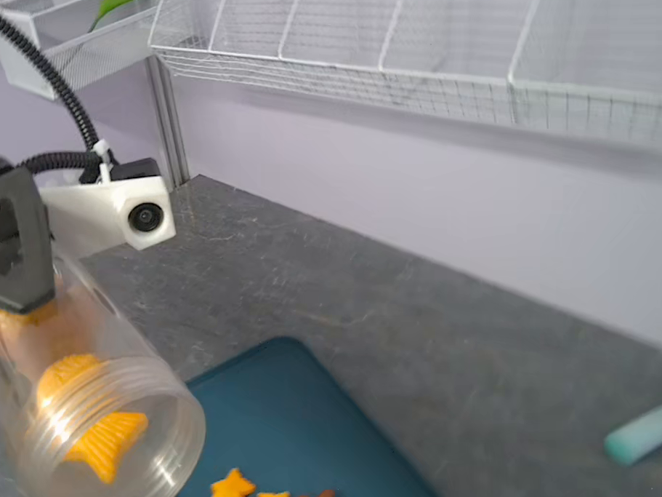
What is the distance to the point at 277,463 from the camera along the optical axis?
19.88 inches

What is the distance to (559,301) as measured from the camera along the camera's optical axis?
669 millimetres

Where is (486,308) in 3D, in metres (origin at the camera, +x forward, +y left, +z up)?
(0.687, -0.180, -0.071)

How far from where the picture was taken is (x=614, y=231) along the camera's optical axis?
0.601 meters

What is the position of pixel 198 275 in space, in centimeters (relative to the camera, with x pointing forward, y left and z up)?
(74.0, 20.9, -3.9)

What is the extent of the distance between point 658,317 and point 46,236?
622mm

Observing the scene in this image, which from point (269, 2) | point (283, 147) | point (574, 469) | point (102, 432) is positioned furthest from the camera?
point (283, 147)

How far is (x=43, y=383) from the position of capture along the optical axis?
14.2cm

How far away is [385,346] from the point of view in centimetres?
63.5

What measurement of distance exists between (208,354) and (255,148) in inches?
14.65

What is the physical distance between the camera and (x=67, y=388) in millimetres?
139

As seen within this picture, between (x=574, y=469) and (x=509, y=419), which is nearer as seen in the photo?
(x=574, y=469)

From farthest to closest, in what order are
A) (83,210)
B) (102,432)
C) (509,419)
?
(509,419), (83,210), (102,432)

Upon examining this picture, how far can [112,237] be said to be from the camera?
10.29 inches

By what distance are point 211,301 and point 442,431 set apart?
0.332 m

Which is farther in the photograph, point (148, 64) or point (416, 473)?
point (148, 64)

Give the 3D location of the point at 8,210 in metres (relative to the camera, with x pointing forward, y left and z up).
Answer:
(0.192, 0.144, 0.017)

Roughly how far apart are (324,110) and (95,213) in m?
0.520

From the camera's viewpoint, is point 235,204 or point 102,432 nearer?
point 102,432

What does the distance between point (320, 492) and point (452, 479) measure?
0.406 feet

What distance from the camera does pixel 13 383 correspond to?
5.86 inches

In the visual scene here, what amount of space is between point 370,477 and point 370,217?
375 mm

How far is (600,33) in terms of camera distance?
0.533 metres
